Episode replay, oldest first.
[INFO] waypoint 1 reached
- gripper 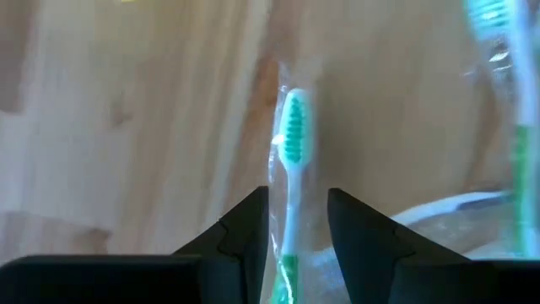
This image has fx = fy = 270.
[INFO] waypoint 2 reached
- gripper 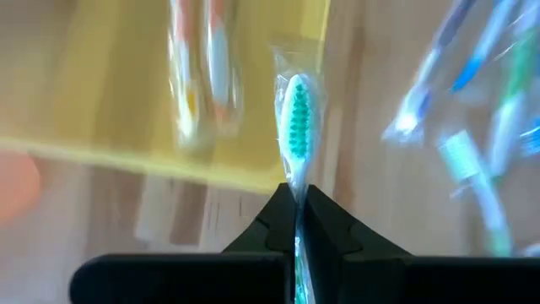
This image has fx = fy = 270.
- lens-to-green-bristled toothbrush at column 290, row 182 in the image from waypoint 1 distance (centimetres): 11.6
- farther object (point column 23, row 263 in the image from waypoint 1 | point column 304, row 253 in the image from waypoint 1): point column 304, row 253 in the image from waypoint 1
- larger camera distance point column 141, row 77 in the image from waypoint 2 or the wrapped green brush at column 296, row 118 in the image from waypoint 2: point column 141, row 77 in the image from waypoint 2
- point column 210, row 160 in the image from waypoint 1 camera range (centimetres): 11.9
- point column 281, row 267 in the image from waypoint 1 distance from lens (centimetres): 12.1
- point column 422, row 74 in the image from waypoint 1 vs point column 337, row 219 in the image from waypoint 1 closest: point column 337, row 219 in the image from waypoint 1
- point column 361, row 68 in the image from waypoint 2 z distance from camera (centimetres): 20.7
